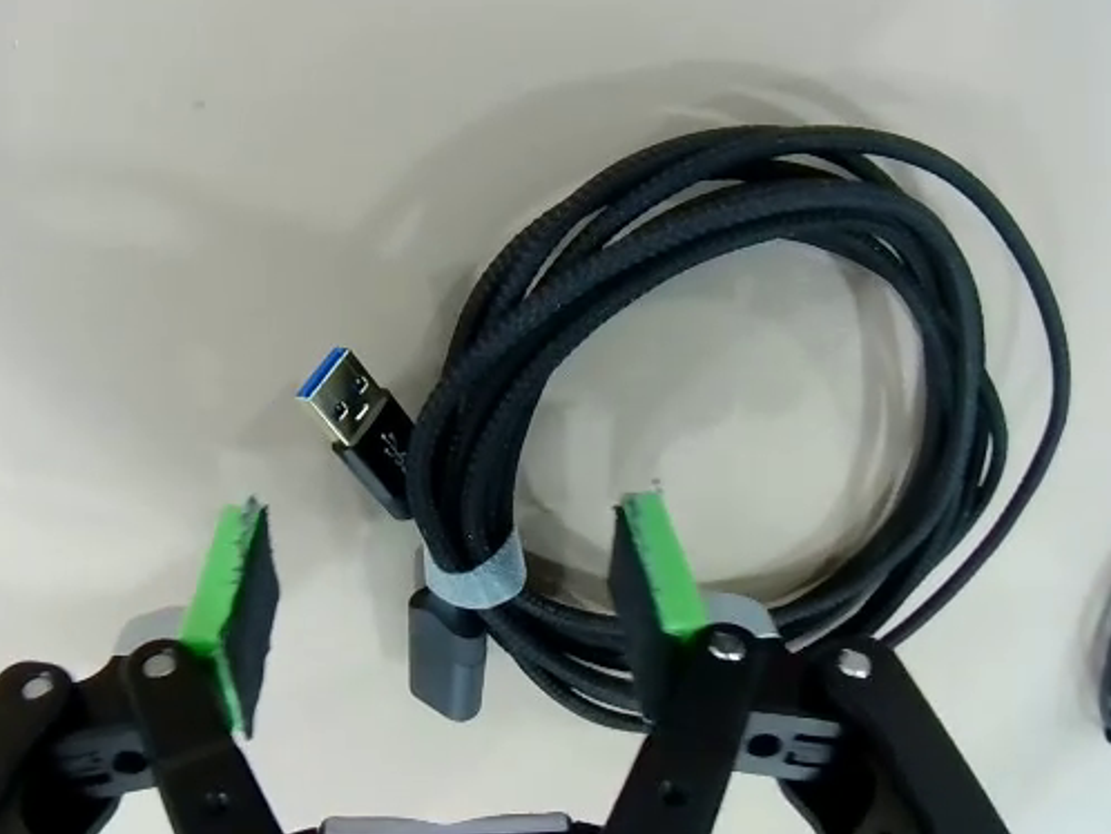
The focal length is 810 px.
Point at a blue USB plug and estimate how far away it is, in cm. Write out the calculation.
Location: (349, 413)
Opposite edges: (342, 458), (402, 408)
Apparent span = √((402 - 342)² + (458 - 408)²) = 78 px
Actual span ≈ 1.4 cm
Depth = focal length × actual span / apparent span = 810 × 1.4 / 78 = 14.5 cm
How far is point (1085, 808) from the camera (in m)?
0.254
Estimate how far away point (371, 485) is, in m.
0.144
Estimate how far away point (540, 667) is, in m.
0.162
